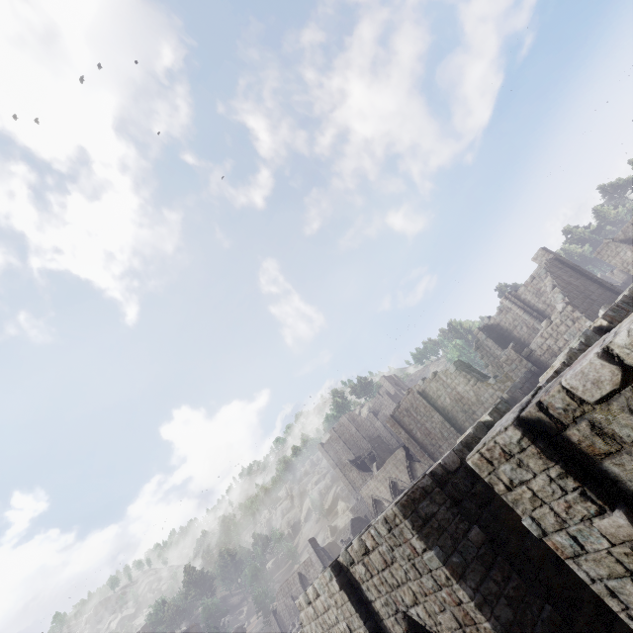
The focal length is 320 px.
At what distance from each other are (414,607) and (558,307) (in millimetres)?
20332

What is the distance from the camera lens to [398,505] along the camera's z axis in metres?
7.00

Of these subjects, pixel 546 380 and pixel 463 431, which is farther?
pixel 463 431

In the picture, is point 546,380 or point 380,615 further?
point 380,615

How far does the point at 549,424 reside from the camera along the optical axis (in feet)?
14.3

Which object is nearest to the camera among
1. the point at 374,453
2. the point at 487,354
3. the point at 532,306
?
the point at 532,306

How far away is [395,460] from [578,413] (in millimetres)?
34708

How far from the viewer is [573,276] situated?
1015 inches

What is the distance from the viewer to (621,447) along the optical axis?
12.4 feet

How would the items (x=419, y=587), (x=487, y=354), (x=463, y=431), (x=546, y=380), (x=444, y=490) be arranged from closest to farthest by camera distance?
(x=546, y=380) → (x=419, y=587) → (x=444, y=490) → (x=463, y=431) → (x=487, y=354)

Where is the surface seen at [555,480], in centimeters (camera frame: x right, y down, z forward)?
(320, 220, 425)

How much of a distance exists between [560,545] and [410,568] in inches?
147

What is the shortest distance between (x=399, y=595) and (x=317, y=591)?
17.0 feet

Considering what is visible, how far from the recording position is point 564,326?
20.9 meters

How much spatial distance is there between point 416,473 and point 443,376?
12288mm

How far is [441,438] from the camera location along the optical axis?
98.8 ft

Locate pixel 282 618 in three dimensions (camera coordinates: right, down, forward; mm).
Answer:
(-4956, 43886, 45969)

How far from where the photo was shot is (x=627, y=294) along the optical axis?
359 inches

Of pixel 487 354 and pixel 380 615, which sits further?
pixel 487 354

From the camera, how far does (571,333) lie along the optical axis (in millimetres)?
20672

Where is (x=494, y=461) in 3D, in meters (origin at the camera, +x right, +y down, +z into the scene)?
(2.75, 2.25, 4.91)

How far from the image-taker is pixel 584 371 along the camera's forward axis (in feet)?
12.5

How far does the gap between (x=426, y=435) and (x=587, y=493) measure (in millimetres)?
29951
